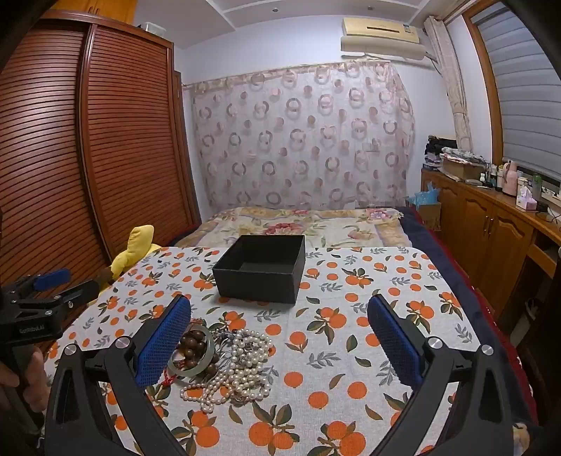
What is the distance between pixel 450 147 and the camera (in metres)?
1.437

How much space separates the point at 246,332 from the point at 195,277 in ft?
0.648

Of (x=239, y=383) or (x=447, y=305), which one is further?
(x=447, y=305)

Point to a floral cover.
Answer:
(308, 225)

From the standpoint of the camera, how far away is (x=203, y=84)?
6.046 feet

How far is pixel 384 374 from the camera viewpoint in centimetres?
18.2

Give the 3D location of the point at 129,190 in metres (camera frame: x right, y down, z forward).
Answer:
(-0.749, -0.228, 0.870)

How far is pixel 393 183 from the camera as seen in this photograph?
6.339 feet

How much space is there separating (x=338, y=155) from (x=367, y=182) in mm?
399

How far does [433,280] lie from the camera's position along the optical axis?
30.6 centimetres

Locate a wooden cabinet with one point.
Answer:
[494, 225]

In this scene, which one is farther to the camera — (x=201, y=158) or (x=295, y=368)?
(x=201, y=158)

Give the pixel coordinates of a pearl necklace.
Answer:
(242,368)

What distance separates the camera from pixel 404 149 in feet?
5.775

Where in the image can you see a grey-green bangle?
(196, 353)

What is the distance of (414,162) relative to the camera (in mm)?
1834

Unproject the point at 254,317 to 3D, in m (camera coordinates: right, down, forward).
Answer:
(-0.036, 0.117, 0.295)

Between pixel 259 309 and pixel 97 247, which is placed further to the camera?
pixel 97 247

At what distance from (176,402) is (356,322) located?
249 millimetres

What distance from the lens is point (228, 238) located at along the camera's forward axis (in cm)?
120.1

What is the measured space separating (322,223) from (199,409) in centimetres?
124.4
